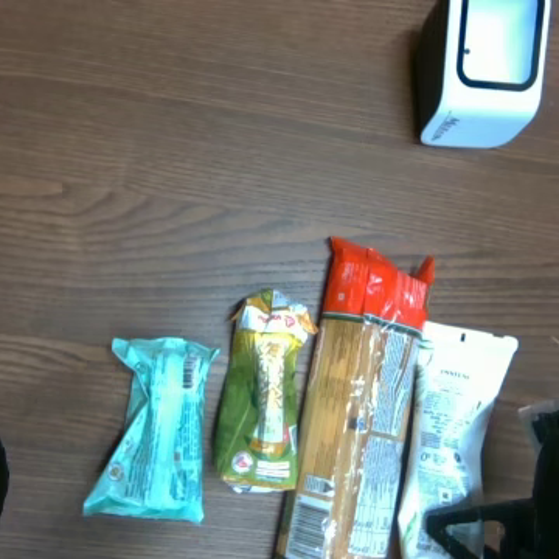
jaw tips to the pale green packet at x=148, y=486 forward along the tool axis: 0.173 metres
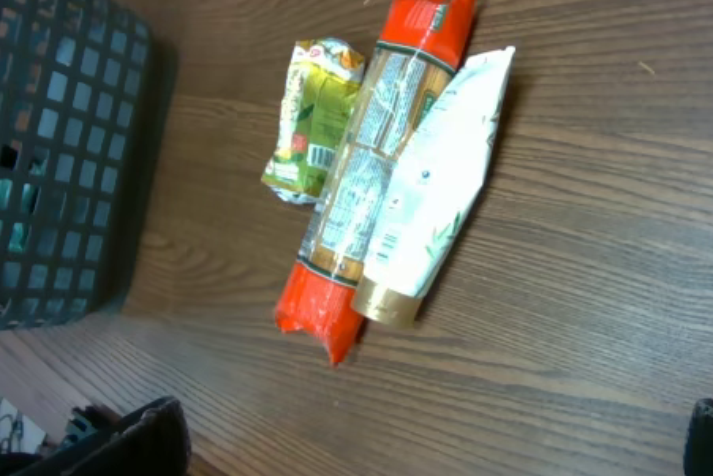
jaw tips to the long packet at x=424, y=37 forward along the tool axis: 0.342 metres
